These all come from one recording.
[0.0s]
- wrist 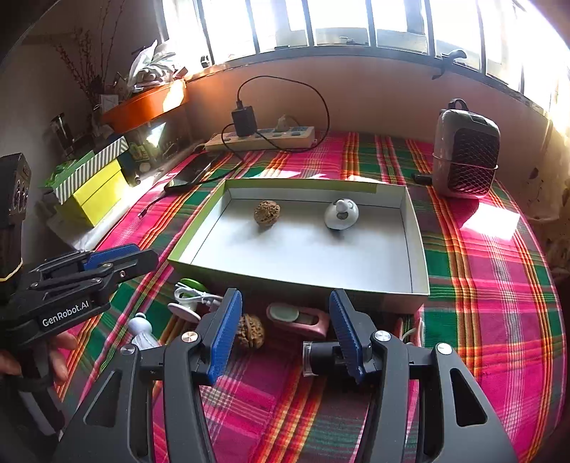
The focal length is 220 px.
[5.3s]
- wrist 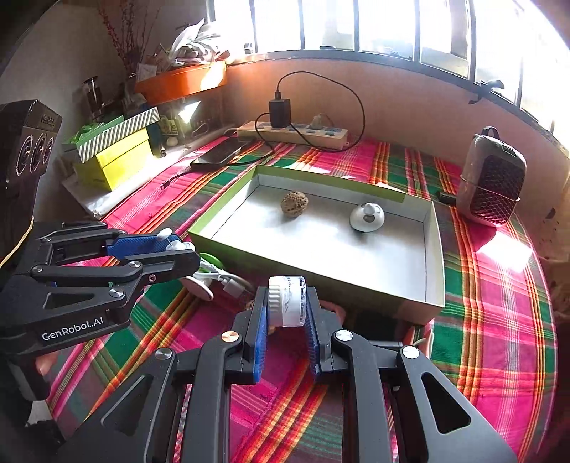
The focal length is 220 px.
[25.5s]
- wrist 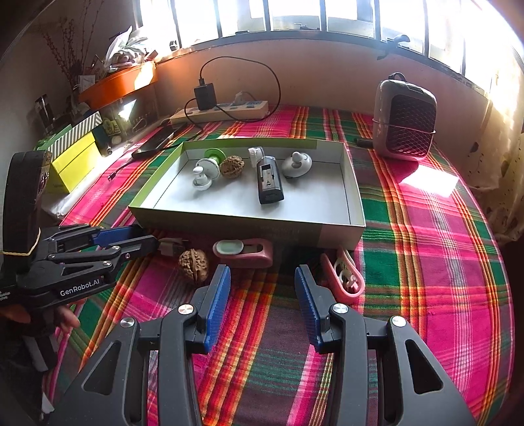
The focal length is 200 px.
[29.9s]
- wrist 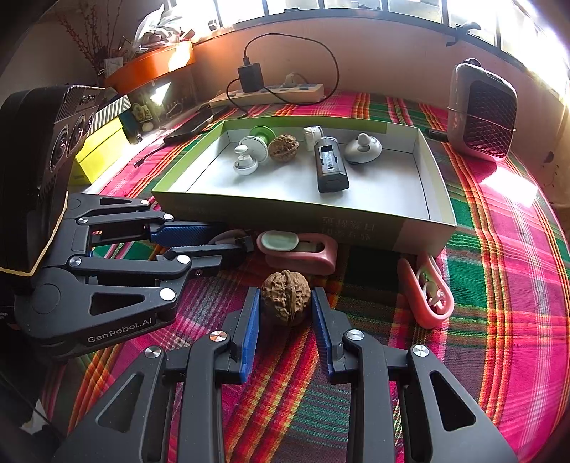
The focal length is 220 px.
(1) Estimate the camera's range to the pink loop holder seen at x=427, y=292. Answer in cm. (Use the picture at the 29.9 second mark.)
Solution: 10.7cm
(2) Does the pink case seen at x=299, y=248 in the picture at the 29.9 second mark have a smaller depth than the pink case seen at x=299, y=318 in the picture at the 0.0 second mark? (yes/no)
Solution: Yes
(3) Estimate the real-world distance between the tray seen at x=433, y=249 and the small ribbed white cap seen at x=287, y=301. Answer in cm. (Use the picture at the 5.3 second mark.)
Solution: 17.8cm
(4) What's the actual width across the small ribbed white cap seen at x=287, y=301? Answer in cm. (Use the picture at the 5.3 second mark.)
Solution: 1.9cm
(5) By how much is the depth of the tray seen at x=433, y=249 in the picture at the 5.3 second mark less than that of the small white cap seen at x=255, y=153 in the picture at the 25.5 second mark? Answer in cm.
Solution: 6.3cm
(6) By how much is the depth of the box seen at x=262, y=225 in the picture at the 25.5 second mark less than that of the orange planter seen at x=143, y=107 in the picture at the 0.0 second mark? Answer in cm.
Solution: 20.7cm
